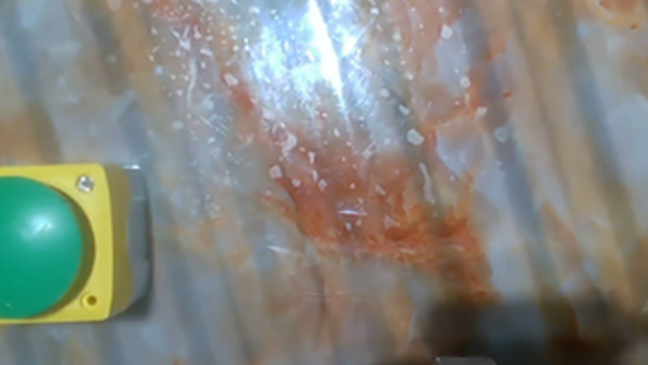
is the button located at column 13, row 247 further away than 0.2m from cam yes
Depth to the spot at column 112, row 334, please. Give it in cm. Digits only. 44.1
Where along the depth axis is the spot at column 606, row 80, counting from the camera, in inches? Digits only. 16.7
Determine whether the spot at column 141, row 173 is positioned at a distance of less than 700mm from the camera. yes
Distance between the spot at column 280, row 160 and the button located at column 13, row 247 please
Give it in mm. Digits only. 141
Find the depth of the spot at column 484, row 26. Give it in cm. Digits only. 42.6
